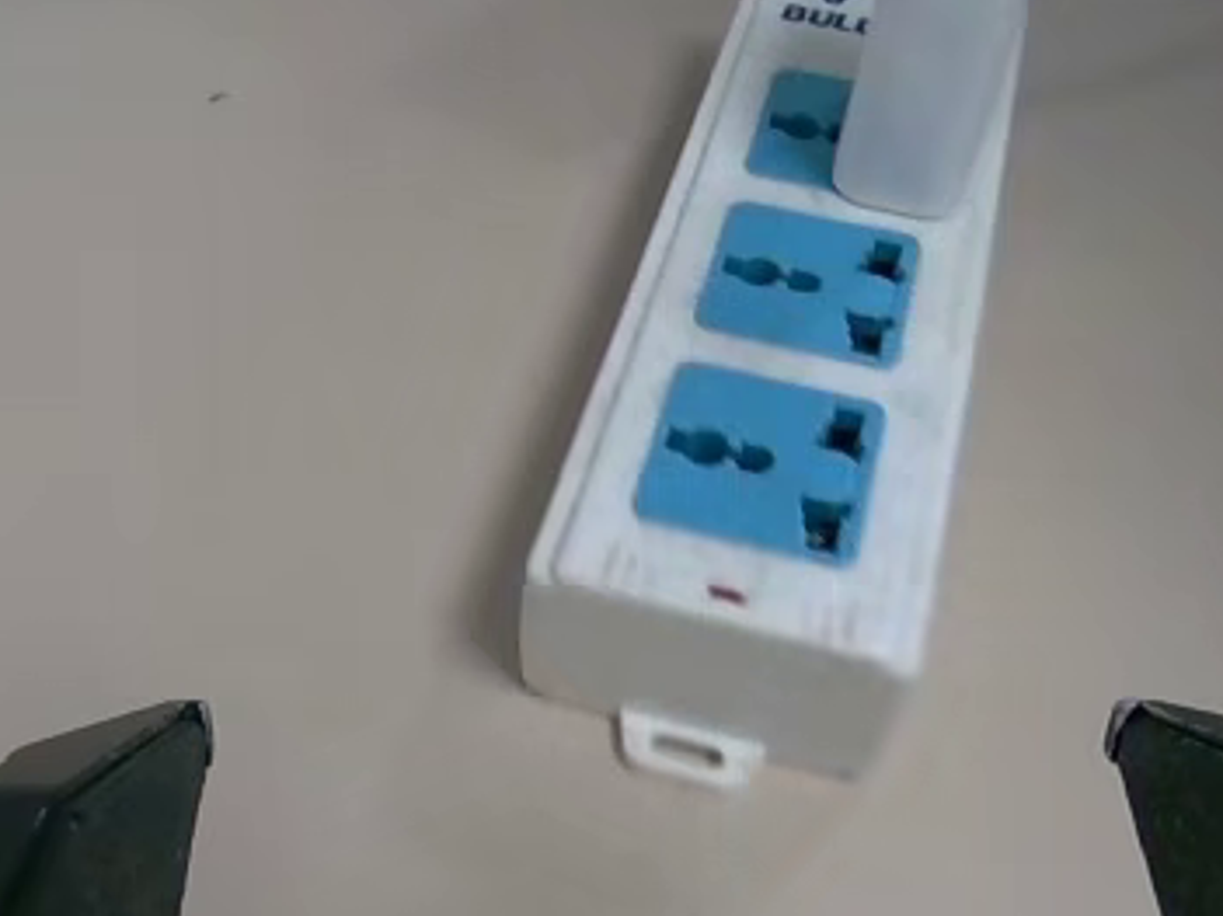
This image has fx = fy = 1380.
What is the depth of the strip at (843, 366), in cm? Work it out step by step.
Actual size ≈ 5.2 cm
Edge pixels: (623, 306), (966, 400)
Size in pixels = √((966 − 623)² + (400 − 306)²) = 356 px
Distance = focal length × actual size / size in pixels = 1380 × 5.2 / 356 = 20.2 cm
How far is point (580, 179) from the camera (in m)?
0.270
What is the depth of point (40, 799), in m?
0.077
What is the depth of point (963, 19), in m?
0.194
